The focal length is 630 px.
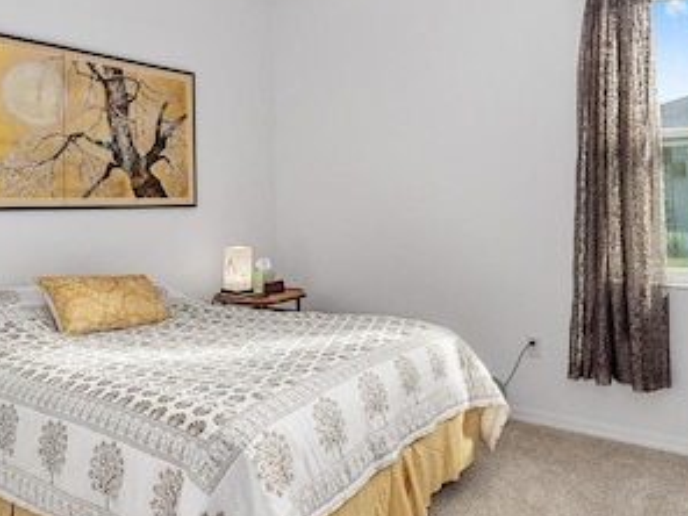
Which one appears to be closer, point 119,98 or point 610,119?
point 610,119

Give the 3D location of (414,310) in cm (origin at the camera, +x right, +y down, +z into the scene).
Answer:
(45, 31, 395)

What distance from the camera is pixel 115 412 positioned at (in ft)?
6.42

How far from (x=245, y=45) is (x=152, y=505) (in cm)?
330

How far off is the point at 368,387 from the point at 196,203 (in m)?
2.21

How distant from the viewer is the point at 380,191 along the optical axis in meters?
4.06

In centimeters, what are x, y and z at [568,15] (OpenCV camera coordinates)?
(120, -130, 322)

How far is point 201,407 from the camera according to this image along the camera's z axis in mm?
1869

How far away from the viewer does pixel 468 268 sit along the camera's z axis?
146 inches

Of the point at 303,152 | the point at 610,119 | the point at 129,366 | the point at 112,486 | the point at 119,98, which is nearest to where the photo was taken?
the point at 112,486

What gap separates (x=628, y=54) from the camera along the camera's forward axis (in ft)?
9.64

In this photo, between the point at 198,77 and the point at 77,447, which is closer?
the point at 77,447

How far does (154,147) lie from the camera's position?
3.75m

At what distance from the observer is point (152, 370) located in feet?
7.38

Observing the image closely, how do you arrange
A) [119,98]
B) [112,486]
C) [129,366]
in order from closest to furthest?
[112,486]
[129,366]
[119,98]

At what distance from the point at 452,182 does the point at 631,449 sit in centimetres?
171

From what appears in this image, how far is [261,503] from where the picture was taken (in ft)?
5.51

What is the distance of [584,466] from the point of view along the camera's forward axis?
2.95 meters

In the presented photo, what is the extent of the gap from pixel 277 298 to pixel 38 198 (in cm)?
141

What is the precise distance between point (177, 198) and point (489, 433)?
225 cm

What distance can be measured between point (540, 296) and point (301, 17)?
2.49 metres

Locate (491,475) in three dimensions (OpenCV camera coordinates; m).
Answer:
(0.68, 0.97, 2.90)

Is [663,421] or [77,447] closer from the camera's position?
[77,447]
